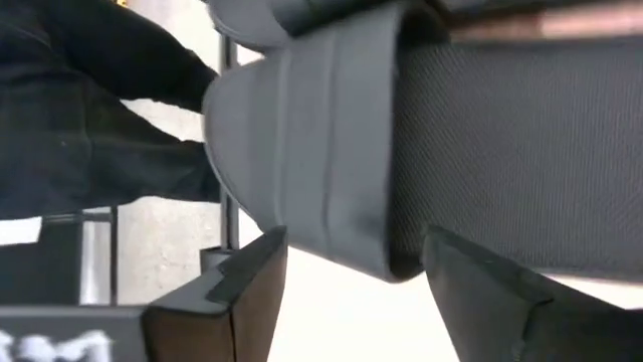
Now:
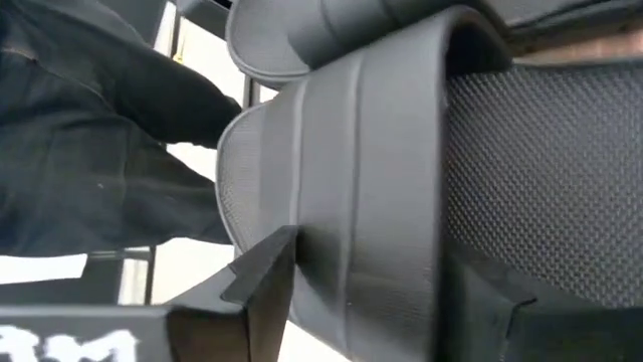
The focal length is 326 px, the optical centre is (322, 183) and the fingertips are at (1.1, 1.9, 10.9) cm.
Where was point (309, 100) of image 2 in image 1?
[292, 72]
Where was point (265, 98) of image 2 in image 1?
[244, 59]
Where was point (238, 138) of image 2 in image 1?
[223, 103]
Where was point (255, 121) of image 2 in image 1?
[240, 87]
